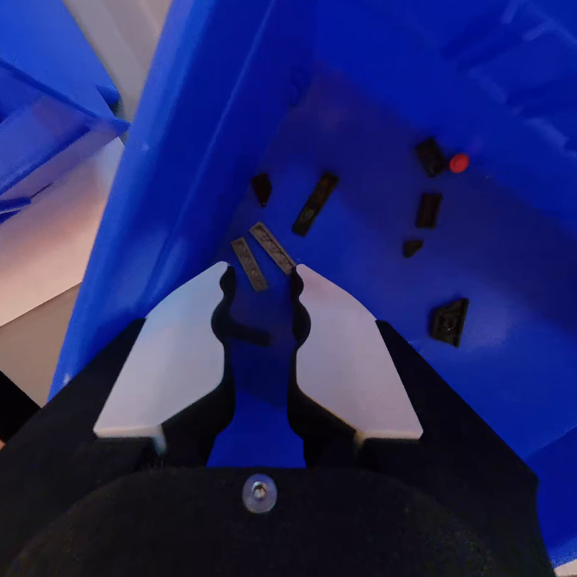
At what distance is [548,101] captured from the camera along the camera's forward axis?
8.1 cm

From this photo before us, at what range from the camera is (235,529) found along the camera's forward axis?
0.144 feet

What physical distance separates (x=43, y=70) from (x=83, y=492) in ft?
0.330

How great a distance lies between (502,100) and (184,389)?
0.116 metres

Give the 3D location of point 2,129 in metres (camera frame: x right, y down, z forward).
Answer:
(-0.097, -0.053, 0.092)

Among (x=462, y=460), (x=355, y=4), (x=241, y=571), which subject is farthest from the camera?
(x=355, y=4)

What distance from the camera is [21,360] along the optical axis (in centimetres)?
19.5

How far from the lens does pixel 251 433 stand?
0.188m

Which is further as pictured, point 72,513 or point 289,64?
point 289,64

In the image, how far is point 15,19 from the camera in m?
0.072

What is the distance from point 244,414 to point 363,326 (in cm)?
13.8

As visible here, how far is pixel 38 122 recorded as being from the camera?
9.1 cm

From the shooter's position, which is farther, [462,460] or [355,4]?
[355,4]

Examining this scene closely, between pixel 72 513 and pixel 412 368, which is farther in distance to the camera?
pixel 412 368

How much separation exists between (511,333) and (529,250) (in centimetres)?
5.1

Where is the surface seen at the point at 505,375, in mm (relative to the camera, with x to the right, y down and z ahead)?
(132, 55, 196)

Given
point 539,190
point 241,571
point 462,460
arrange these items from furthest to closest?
point 539,190
point 462,460
point 241,571

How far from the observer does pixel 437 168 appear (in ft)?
0.465

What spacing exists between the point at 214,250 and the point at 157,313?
6.7 centimetres

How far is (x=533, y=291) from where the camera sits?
171 mm

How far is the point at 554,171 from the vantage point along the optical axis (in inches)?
4.38

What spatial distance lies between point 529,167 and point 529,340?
11.2 cm

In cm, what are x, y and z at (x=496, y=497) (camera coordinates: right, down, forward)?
(3.6, 3.7, 5.6)
